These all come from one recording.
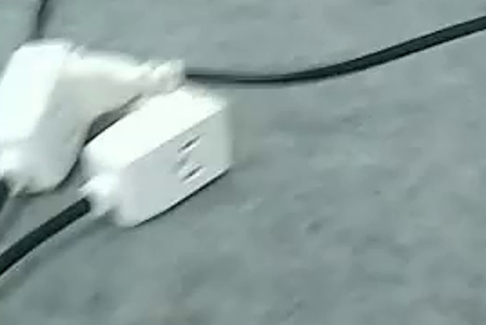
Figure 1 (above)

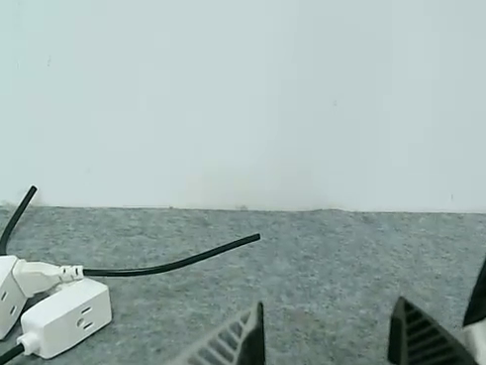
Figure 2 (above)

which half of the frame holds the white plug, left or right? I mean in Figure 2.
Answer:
left
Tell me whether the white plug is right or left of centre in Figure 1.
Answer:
left
